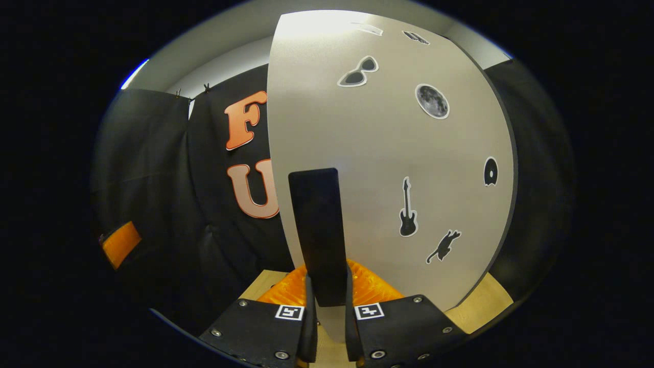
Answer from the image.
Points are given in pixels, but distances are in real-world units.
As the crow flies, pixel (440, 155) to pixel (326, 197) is 11.8 cm.
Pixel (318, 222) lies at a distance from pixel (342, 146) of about 7.0 cm.
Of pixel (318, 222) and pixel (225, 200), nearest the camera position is pixel (318, 222).
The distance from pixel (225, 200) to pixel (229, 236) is 19.7 cm.
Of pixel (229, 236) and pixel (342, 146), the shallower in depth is pixel (342, 146).
